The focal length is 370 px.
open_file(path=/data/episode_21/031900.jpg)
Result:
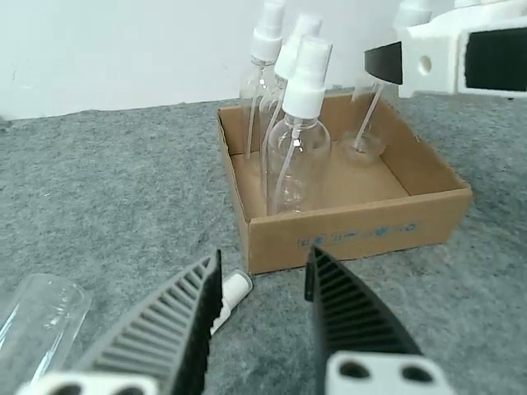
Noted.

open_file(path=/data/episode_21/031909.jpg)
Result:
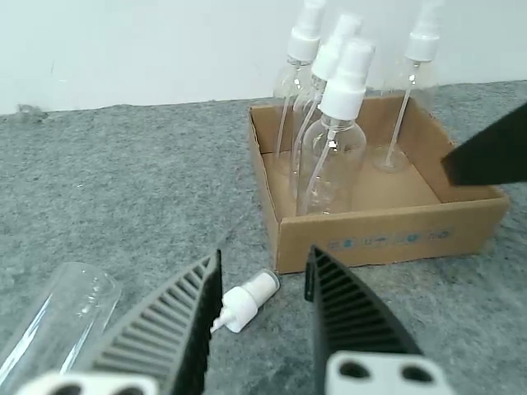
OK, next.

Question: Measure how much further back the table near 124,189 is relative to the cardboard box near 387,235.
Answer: approx. 0.099 meters

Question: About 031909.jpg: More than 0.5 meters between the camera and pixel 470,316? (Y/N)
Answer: N

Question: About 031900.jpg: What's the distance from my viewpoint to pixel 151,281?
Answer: approx. 0.270 meters

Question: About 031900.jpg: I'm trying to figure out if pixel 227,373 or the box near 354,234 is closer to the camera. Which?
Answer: pixel 227,373

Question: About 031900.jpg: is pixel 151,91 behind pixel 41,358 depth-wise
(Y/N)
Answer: Y

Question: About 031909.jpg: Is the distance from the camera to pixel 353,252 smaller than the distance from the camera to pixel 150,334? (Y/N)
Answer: N

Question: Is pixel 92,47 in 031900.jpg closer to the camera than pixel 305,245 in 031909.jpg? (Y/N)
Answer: N

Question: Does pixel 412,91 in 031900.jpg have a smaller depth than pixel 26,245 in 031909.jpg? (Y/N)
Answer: Y

